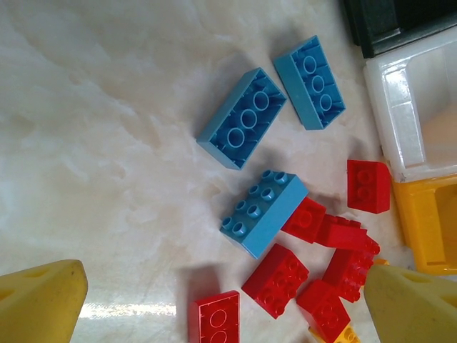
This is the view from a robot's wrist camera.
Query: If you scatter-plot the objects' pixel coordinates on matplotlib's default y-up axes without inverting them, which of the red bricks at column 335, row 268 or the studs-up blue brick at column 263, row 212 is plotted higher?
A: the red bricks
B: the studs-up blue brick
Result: A: the red bricks
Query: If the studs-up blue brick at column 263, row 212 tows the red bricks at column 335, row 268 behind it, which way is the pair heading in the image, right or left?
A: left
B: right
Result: A: left
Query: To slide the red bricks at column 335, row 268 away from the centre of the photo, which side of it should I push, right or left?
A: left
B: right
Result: A: left
